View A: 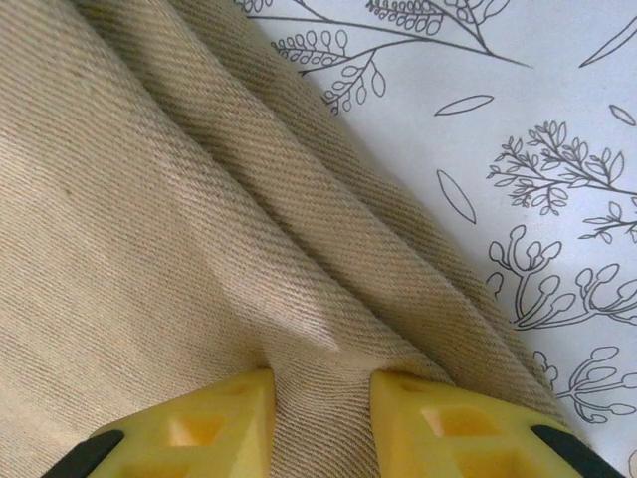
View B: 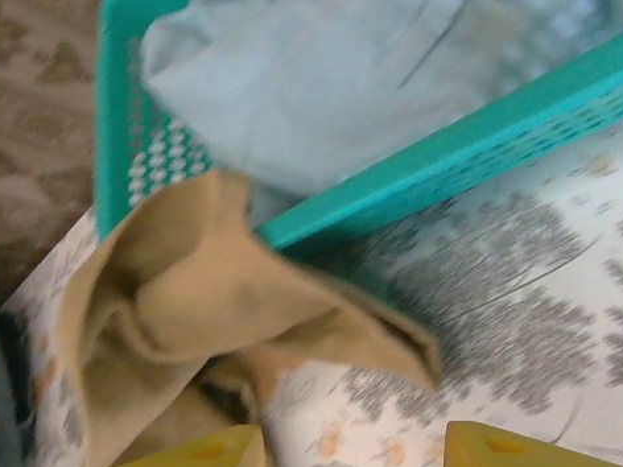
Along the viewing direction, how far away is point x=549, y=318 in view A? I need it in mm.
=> 87
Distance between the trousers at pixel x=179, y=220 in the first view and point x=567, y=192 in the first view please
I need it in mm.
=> 81
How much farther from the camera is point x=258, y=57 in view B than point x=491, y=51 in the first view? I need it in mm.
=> 179
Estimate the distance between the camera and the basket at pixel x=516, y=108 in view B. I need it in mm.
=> 152
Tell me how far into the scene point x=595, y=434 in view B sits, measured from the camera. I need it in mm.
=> 209
